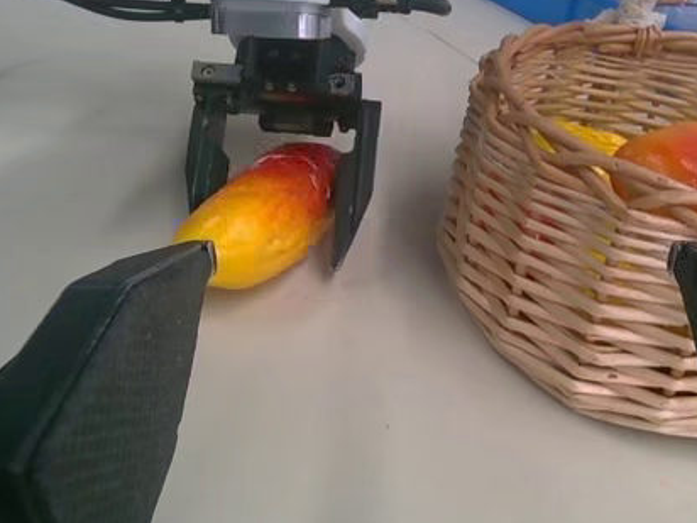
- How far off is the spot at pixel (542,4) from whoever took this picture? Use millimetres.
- Approx. 688 millimeters.
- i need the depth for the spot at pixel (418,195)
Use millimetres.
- Approx. 376 millimeters.
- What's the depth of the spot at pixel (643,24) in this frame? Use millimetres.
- Approx. 339 millimeters.
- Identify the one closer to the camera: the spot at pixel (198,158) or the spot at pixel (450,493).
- The spot at pixel (450,493).
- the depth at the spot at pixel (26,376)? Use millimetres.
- Approx. 64 millimeters.
